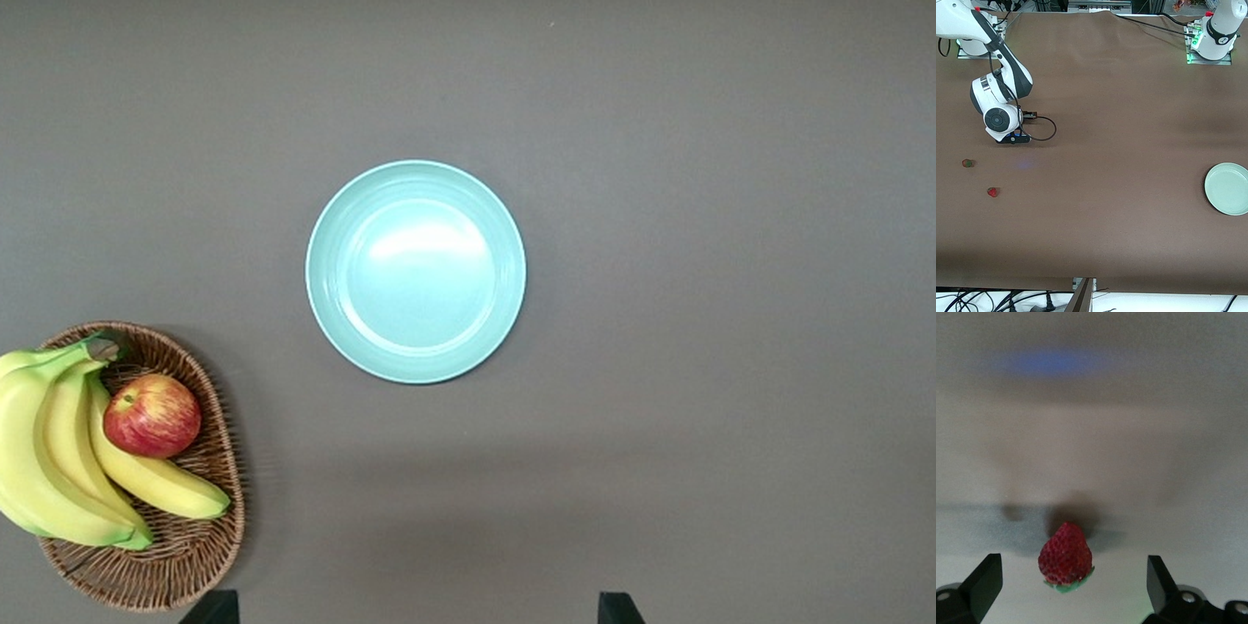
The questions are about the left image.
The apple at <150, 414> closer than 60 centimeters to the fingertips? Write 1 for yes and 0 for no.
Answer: 1
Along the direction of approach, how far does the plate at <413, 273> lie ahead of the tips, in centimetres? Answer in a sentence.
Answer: Projected onto the approach axis, the distance from the fingertips to the plate at <413, 273> comes to 41.1 centimeters.
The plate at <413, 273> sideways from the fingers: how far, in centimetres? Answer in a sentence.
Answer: To line the gripper up with the plate at <413, 273>, it needs to move 3.2 centimeters left.
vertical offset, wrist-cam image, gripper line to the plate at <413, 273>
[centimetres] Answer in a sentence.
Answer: In the end effector's frame, the plate at <413, 273>'s up/down displacement from the approach line is 12.1 centimeters up.
